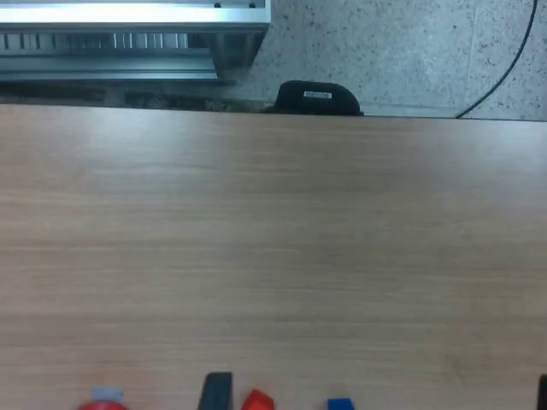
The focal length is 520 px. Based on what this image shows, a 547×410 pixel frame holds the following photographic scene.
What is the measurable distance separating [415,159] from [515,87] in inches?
34.19

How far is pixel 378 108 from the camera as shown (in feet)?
4.062

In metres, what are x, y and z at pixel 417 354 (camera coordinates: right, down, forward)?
(0.160, 0.164, 0.581)

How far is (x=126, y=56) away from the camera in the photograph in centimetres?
103.9

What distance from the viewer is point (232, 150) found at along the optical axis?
52.7 centimetres

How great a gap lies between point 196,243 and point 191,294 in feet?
0.179

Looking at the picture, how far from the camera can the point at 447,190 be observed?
553 mm

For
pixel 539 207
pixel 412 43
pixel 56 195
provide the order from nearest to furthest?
pixel 56 195 → pixel 539 207 → pixel 412 43

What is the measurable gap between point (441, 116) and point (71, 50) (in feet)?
2.733

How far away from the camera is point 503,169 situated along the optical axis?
55.4 centimetres

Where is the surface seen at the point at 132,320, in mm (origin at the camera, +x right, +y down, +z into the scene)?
(-147, 119, 548)

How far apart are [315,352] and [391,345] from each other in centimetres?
8.4

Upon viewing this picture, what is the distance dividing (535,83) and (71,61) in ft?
3.434

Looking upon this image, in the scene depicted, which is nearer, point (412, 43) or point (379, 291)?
point (379, 291)

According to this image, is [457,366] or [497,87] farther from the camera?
[497,87]

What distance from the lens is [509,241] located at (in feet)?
1.862

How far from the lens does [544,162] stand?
1.825 feet

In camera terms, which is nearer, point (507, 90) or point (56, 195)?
point (56, 195)

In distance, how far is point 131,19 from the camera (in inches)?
17.90

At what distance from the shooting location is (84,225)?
52.8 cm

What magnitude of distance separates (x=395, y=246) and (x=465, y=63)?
847 mm

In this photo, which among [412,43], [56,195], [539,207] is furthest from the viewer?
[412,43]

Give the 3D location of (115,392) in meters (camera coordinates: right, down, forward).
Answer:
(-0.166, 0.198, 0.560)
